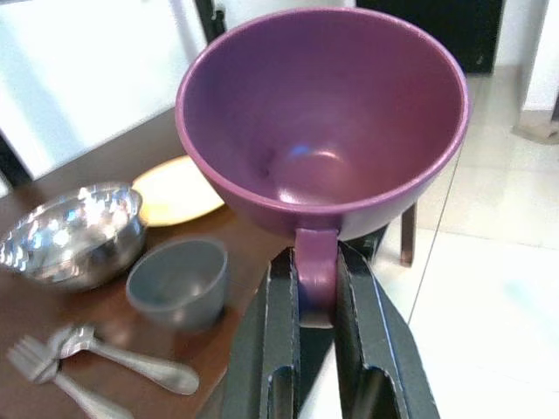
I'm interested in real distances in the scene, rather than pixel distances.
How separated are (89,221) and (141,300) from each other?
200 millimetres

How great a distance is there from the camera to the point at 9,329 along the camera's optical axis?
40.6 centimetres

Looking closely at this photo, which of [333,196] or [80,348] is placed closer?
[333,196]

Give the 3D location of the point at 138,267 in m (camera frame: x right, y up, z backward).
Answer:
(-0.151, -0.062, -0.365)

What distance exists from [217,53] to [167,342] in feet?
1.018

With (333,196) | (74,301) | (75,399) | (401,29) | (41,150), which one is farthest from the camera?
(41,150)

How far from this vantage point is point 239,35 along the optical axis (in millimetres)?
130

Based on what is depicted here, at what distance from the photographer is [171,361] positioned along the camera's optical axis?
0.334m

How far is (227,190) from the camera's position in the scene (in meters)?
0.102

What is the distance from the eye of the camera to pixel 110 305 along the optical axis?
411mm

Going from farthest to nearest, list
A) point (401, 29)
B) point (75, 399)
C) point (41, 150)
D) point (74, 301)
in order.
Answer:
1. point (41, 150)
2. point (74, 301)
3. point (75, 399)
4. point (401, 29)

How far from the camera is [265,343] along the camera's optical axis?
0.070m

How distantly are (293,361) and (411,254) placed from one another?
1.206 m

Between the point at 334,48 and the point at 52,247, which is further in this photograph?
the point at 52,247

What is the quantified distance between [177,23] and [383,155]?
1.216 m

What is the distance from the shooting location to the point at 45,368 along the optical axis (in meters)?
0.350

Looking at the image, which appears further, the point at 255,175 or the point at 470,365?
the point at 470,365

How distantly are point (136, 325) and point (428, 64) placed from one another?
1.226ft

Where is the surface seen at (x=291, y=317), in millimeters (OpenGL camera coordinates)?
(1, -24, -76)

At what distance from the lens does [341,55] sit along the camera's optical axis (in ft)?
0.464

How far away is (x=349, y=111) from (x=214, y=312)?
25.7cm

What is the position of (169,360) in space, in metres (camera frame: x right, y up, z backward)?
(-0.110, -0.146, -0.336)

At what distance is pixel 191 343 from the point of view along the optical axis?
0.348 m
